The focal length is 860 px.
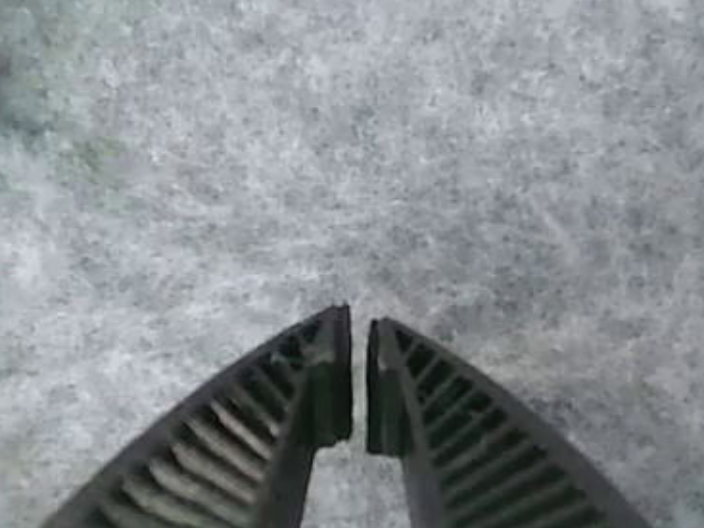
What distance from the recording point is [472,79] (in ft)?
0.470

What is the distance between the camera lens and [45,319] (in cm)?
15.0

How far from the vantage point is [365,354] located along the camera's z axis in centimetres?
14.3

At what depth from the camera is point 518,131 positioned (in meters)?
0.142

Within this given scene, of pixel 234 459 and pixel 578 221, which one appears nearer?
pixel 234 459

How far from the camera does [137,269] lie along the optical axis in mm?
148

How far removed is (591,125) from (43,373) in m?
0.099

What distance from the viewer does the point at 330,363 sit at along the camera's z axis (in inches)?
4.62

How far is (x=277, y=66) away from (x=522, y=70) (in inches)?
1.65

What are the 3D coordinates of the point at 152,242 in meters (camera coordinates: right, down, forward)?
(-0.033, -0.004, 0.148)

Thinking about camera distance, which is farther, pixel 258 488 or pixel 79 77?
pixel 79 77

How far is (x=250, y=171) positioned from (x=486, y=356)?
5.0cm

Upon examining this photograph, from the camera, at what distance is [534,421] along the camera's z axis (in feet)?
0.340

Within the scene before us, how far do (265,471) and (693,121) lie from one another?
0.293 feet

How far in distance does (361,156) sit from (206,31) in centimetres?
3.5

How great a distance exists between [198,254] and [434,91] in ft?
0.158

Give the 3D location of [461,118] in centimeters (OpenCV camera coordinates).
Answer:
(1.8, -2.5, 14.3)

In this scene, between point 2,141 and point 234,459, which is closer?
point 234,459

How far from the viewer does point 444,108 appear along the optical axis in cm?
14.4

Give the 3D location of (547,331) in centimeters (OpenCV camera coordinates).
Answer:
(3.2, 1.1, 13.9)

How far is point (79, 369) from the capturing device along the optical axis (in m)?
0.148
